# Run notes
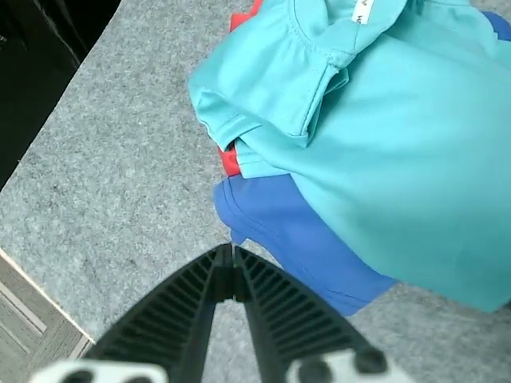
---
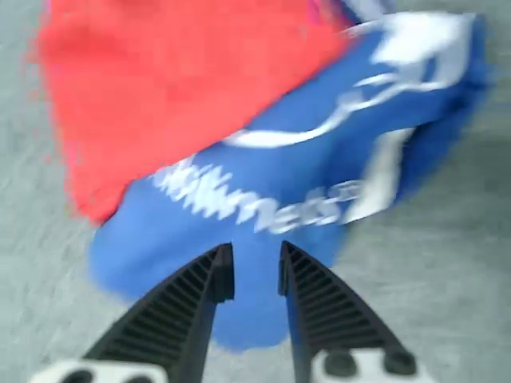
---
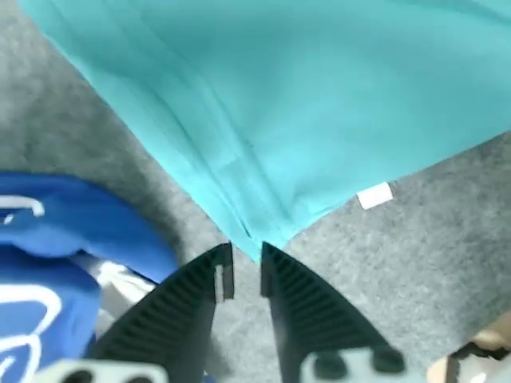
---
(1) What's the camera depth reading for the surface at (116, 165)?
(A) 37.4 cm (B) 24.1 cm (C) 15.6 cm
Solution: C
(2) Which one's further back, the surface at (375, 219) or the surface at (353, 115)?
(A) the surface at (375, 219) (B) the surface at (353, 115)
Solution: A
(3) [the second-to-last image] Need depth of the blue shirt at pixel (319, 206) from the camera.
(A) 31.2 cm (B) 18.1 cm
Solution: B
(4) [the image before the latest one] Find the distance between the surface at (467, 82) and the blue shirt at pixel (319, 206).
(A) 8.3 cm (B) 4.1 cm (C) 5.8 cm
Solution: A
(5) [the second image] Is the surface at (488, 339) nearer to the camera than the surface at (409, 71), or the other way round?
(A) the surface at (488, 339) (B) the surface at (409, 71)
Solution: B
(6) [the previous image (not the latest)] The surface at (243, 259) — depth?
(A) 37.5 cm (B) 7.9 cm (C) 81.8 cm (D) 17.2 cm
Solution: D
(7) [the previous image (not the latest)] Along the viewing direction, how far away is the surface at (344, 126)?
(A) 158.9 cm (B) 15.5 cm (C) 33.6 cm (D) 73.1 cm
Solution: B
